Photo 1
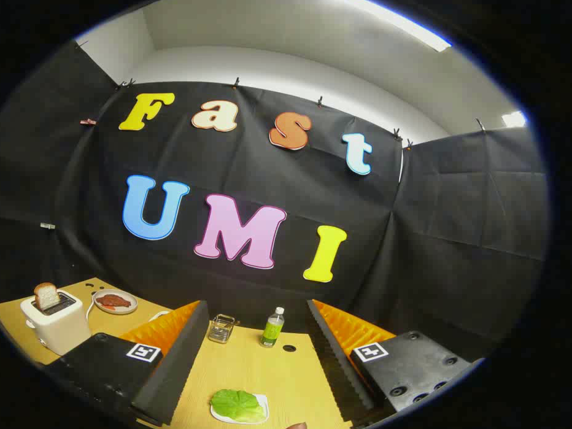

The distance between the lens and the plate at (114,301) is 53 centimetres.
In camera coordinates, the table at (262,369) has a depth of 46 centimetres.
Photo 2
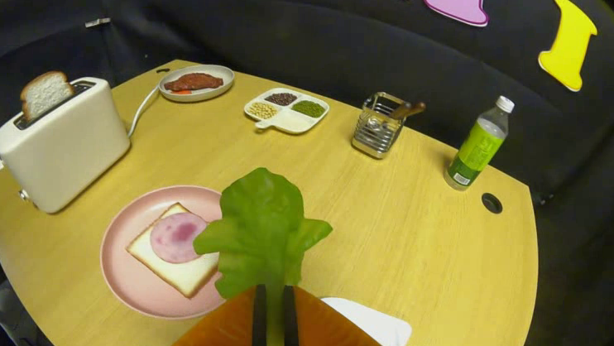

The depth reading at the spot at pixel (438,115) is 61 centimetres.
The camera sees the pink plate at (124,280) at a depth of 25 centimetres.
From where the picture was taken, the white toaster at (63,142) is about 28 centimetres away.
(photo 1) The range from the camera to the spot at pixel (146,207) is 75 centimetres.
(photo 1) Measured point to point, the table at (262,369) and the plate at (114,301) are 67 centimetres apart.
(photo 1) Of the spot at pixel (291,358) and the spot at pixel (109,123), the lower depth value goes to the spot at pixel (291,358).
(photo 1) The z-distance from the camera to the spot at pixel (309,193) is 90 centimetres.
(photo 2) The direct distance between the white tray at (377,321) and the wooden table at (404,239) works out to 15 centimetres.
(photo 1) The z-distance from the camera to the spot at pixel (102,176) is 70 centimetres.
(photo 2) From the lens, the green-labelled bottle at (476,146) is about 41 centimetres away.
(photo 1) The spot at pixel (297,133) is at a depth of 91 centimetres.
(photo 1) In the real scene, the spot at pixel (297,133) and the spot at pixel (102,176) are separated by 104 centimetres, point to point.
